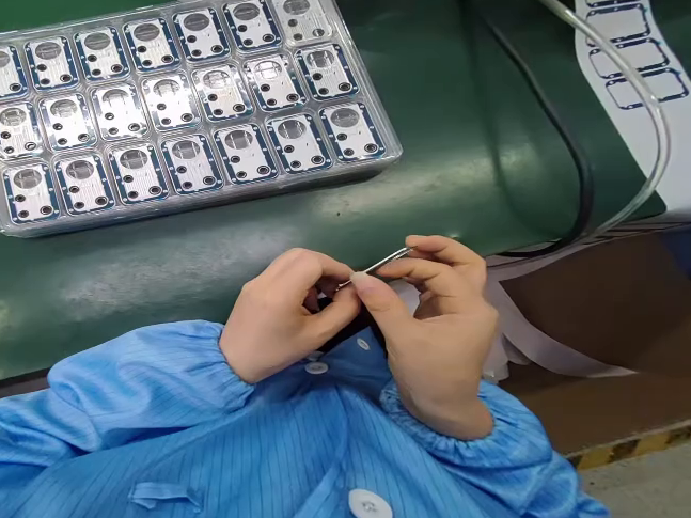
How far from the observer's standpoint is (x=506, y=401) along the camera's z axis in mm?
314

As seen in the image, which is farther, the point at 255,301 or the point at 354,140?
the point at 354,140

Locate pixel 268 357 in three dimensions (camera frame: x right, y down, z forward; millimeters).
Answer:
(-46, 84, 216)

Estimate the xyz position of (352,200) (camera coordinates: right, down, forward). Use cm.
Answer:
(0.5, -6.7, 31.8)

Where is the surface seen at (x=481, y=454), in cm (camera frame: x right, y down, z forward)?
(8.0, 16.4, 26.3)

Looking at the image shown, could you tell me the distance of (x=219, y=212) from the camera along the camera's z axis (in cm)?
27.2

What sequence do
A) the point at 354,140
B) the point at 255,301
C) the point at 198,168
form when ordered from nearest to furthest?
the point at 255,301, the point at 198,168, the point at 354,140

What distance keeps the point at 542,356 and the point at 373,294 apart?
81.3 centimetres

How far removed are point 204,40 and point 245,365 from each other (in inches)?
13.62

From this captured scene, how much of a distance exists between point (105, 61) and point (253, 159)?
17.2cm

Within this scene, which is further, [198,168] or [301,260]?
[198,168]

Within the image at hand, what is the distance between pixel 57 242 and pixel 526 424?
0.386m

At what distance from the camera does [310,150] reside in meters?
0.280

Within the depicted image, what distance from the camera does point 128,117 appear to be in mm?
236

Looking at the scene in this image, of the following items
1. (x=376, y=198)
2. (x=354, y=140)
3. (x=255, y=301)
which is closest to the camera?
(x=255, y=301)

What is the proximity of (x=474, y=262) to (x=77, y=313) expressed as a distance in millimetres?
297

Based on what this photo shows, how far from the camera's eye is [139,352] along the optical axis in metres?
0.193

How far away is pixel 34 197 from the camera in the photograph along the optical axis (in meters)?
0.201

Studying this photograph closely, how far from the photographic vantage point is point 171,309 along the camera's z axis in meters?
0.252

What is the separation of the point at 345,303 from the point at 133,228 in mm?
183

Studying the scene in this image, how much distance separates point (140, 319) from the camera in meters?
0.243

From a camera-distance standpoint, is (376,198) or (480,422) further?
(376,198)

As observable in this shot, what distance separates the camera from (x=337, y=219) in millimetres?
310
